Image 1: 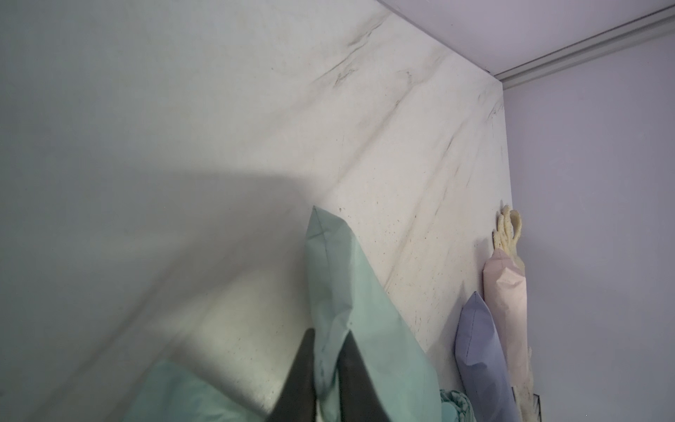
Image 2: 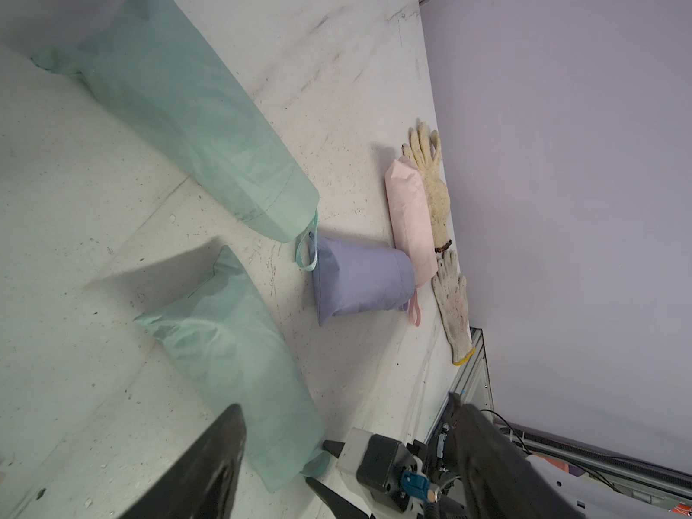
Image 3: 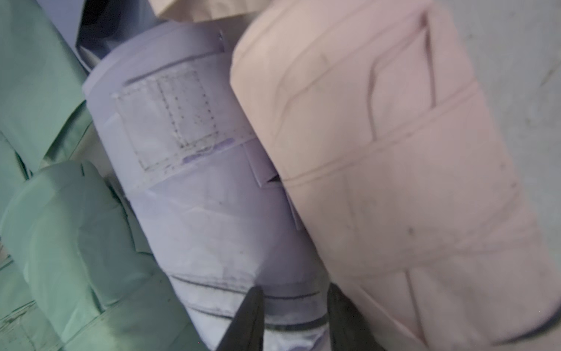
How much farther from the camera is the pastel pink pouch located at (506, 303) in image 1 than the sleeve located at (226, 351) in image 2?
4.9 in

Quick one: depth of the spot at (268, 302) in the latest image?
approximately 3.9 in

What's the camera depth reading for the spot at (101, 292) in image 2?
approximately 7.2 in

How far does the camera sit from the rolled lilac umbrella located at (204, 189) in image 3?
approximately 3.8 in

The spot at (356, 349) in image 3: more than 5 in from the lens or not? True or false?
false

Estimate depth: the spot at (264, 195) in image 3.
approximately 3.8 in

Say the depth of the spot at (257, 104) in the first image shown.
approximately 5.0 in

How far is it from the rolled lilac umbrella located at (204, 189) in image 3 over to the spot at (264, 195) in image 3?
approximately 0.9 in

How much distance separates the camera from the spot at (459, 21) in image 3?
approximately 3.2 in

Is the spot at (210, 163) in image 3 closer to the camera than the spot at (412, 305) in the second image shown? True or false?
true

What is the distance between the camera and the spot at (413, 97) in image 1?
approximately 9.4 in

